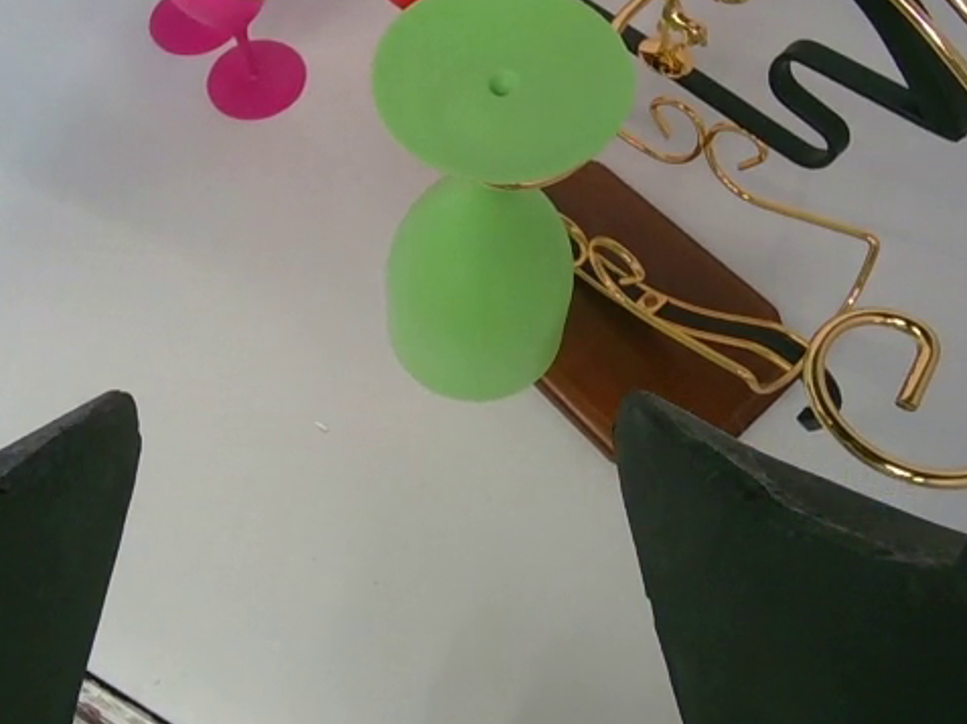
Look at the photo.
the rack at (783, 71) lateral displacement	Right: 14.0 cm
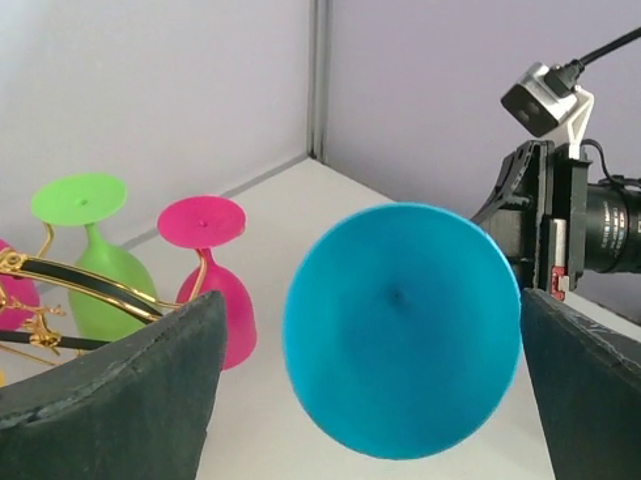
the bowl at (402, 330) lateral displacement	Right: 1.0 cm
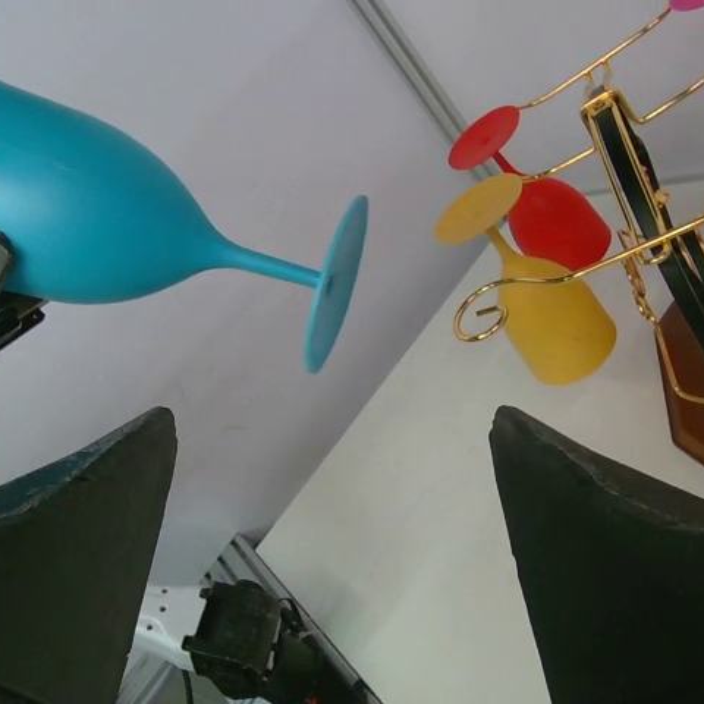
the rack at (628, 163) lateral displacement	Right: 17.4 cm
